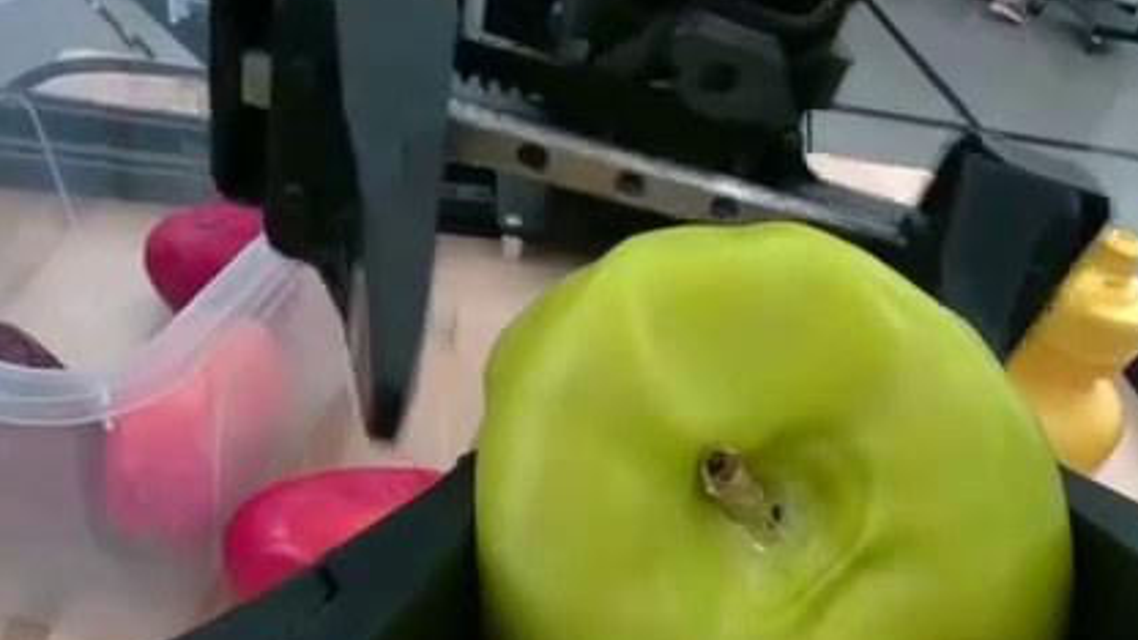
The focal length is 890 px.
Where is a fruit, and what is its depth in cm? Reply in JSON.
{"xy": [770, 493], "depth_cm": 8.6}
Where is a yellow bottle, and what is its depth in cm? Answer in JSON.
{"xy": [1098, 324], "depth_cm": 30.1}
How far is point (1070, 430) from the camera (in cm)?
32.1
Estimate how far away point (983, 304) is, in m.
0.170
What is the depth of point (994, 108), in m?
3.332
